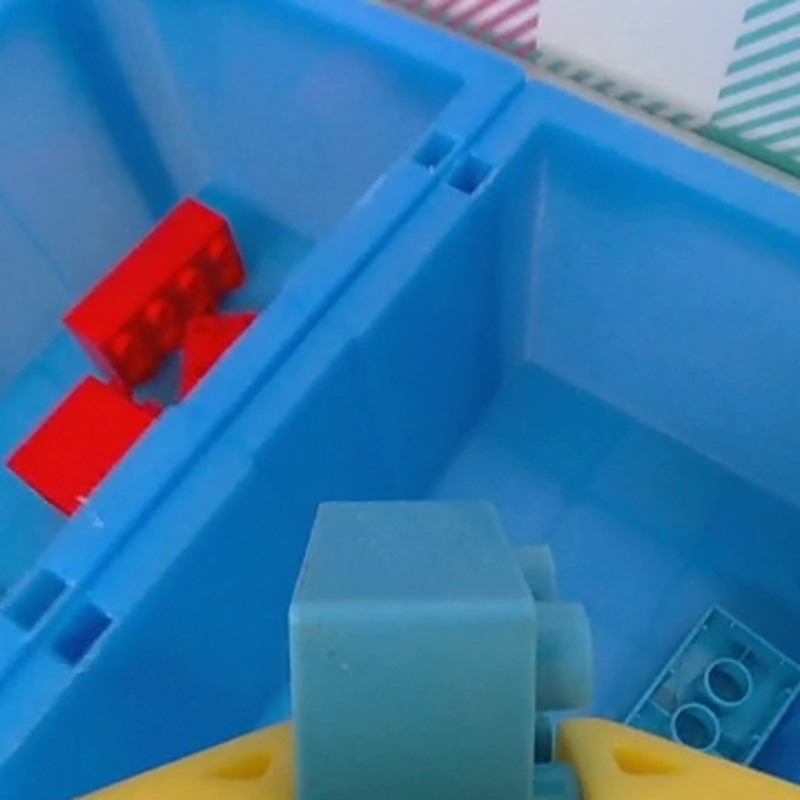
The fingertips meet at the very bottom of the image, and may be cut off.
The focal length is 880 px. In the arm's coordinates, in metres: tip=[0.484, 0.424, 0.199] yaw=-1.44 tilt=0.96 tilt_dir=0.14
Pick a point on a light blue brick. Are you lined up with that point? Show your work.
Light blue brick: at (413, 678)
Spot straight below the gripper: (442, 765)
Error right in the image ≈ -0.002 m
Error up in the image ≈ 0.002 m
Image right, in the arm's axes = (cos(yaw), sin(yaw)) = (cos(-1.44), sin(-1.44)) = (0.130, -0.991)
Image up, in the arm's axes = (-sin(yaw), cos(yaw)) = (0.991, 0.130)
Move = error right · image right + error up · image up = -0.002 · (0.130, -0.991) + 0.002 · (0.991, 0.130) = (0.002, 0.002) m
Goal = tip + move = (0.484, 0.424) + (0.002, 0.002) = (0.486, 0.426) m
Length of the move = √(0.002² + 0.002²) = 0.003 m
Lined up (within 0.02 m)? 0.003 < 0.02, so yes
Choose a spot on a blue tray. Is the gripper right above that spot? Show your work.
Blue tray: at (328, 355)
Spot straight below the gripper: (442, 765)
Error right in the image ≈ -0.024 m
Error up in the image ≈ 0.094 m
Image right, in the arm's axes = (cos(yaw), sin(yaw)) = (cos(-1.44), sin(-1.44)) = (0.130, -0.991)
Image up, in the arm's axes = (-sin(yaw), cos(yaw)) = (0.991, 0.130)
Move = error right · image right + error up · image up = -0.024 · (0.130, -0.991) + 0.094 · (0.991, 0.130) = (0.090, 0.036) m
Goal = tip + move = (0.484, 0.424) + (0.090, 0.036) = (0.574, 0.460) m
Length of the move = √(0.090² + 0.036²) = 0.097 m
Lined up (within 0.02 m)? 0.097 ≥ 0.02, so no
